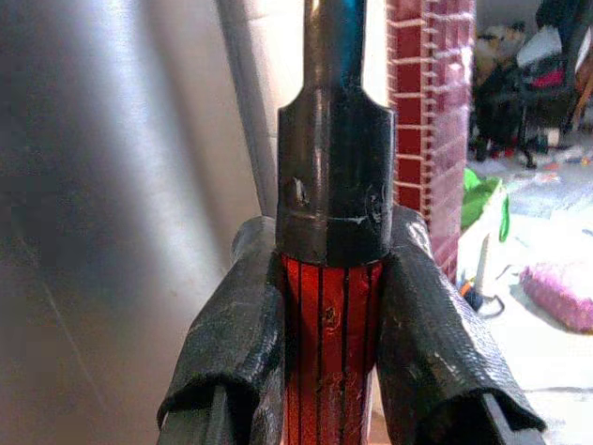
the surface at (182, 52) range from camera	624 millimetres.
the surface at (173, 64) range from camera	612 millimetres.
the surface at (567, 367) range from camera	1045 millimetres.
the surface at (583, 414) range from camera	920 millimetres.
